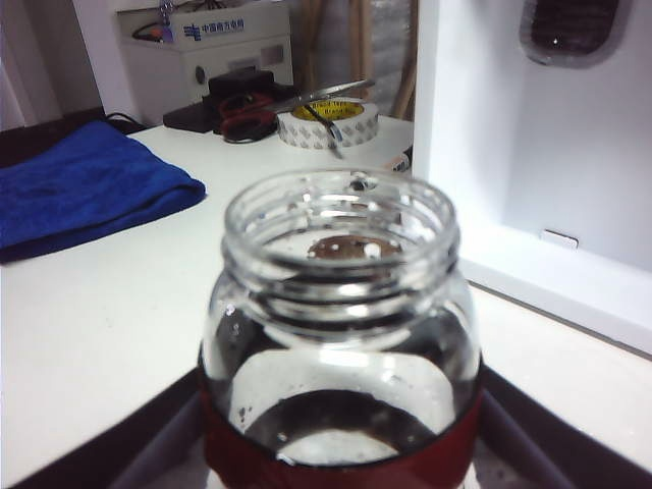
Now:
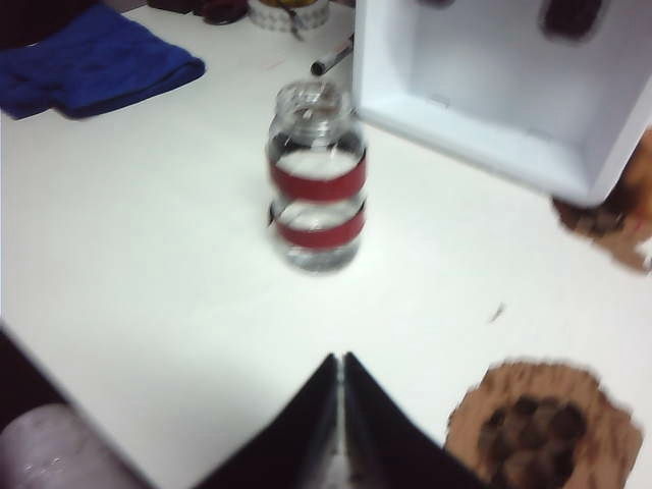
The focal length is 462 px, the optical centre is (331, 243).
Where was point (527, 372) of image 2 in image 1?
out of view
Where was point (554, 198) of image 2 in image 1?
out of view
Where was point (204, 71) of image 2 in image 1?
[204, 196]
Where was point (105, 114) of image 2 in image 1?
[44, 256]
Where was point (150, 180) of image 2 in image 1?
[50, 378]
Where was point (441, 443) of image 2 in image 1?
out of view
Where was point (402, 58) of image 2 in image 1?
[495, 171]
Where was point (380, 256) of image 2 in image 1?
out of view
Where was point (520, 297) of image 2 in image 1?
out of view
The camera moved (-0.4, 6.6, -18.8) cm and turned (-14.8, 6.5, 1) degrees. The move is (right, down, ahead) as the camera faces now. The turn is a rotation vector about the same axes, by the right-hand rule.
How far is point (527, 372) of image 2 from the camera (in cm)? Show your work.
Same point in image 1: out of view, so can't triangulate
Estimated depth ≈ 28.9 cm
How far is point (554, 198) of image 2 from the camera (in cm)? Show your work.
Same point in image 1: out of view, so can't triangulate
Estimated depth ≈ 40.2 cm
